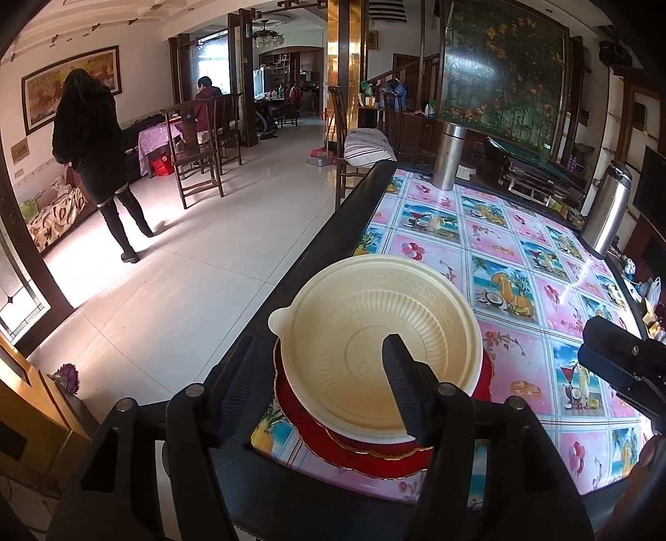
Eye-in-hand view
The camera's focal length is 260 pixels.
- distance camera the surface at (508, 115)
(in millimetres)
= 2168
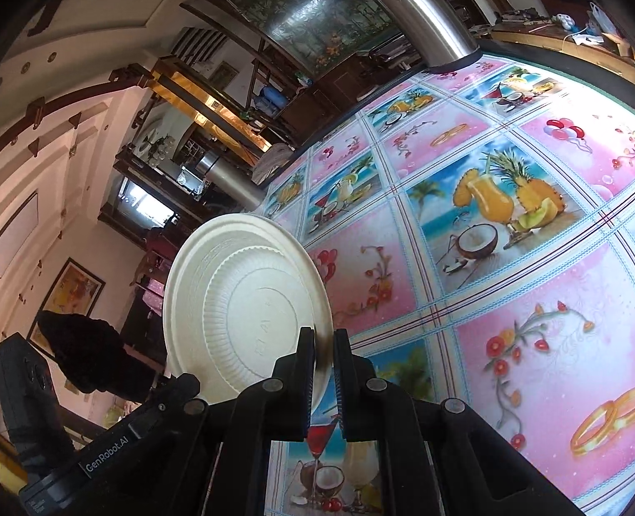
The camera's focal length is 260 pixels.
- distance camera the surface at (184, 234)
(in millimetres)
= 3068
